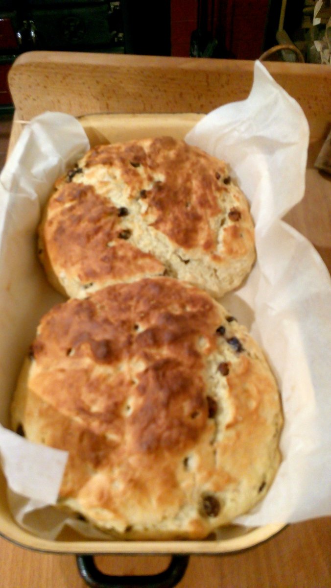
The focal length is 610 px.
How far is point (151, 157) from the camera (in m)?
0.54
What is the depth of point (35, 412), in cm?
42.0
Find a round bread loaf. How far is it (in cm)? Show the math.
Location: (153, 409)
Endpoints: (54, 308), (249, 508)
Apparent size = sqrt((249 - 54)^2 + (508 - 308)^2) = 279 px
True size ≈ 19.0 cm
Distance from the camera = focal length * true size / apparent size = 610 * 19.0 / 279 = 41.5 cm
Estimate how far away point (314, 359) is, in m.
0.43
